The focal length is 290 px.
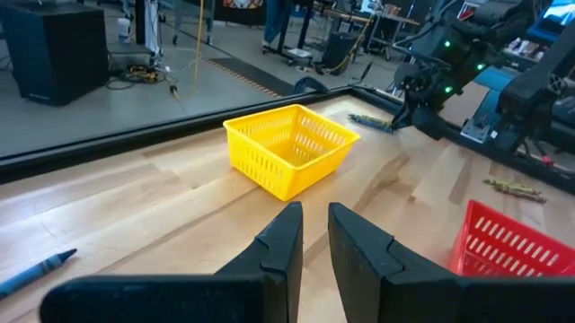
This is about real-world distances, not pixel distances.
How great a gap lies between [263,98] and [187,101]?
78.8 cm

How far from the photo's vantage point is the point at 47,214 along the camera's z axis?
0.24 meters

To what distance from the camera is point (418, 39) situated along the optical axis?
0.47 metres

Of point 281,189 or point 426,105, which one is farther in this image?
point 426,105

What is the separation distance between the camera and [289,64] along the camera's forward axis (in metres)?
4.36

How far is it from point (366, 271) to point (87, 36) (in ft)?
8.55

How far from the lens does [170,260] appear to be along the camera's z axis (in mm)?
234

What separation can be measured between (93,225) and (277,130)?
0.25 m

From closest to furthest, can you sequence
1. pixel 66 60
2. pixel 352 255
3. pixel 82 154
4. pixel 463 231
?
pixel 352 255 < pixel 463 231 < pixel 82 154 < pixel 66 60

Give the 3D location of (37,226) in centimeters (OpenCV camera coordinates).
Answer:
(-20.3, 5.0, 23.1)

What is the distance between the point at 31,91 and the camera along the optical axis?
1.89 m

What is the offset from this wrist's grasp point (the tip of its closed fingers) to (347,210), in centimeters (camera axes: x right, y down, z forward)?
(0.9, -0.4, -1.3)

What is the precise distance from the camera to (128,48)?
9.293 ft

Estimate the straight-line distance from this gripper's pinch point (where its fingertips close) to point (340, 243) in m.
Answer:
0.02

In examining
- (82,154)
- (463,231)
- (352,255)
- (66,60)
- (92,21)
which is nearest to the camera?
(352,255)

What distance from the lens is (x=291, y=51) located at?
178.35 inches

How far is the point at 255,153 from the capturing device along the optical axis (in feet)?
1.02

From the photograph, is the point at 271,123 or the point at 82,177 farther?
the point at 271,123

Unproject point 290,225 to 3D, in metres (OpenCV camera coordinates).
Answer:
(0.000, 0.017, 0.083)

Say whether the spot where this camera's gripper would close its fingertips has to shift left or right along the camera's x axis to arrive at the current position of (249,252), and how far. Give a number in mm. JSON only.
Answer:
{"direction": "left", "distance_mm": 19}

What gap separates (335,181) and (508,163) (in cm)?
44.0

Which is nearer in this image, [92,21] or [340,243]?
[340,243]

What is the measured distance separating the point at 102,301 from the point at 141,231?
24.3 cm

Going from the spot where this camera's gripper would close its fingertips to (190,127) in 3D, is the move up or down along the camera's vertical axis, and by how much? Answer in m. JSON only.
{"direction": "up", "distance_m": 0.069}

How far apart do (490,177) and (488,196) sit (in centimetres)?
8.8

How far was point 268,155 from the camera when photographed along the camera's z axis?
29.8 centimetres

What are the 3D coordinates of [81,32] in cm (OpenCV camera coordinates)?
(-141.6, -89.4, 195.3)
